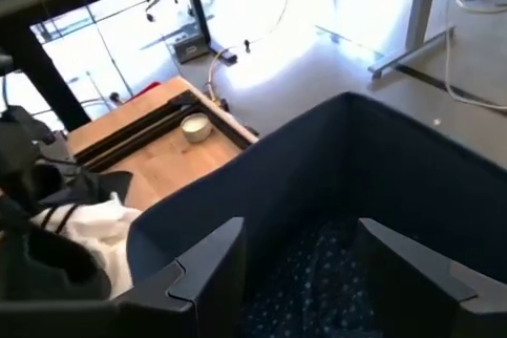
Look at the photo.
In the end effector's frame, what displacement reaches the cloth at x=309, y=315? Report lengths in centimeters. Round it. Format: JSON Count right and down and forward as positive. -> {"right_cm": 3, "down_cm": 19, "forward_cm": 16}
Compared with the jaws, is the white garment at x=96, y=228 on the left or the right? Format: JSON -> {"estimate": "left"}
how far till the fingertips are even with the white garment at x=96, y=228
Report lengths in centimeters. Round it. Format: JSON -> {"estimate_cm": 31}
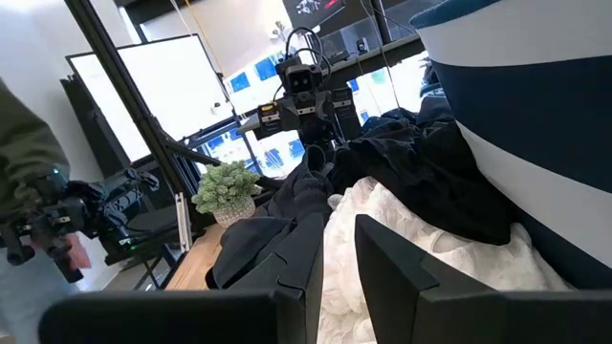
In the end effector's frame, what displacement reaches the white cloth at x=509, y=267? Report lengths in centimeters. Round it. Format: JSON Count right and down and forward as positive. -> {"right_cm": 15, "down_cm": 10, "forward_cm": 11}
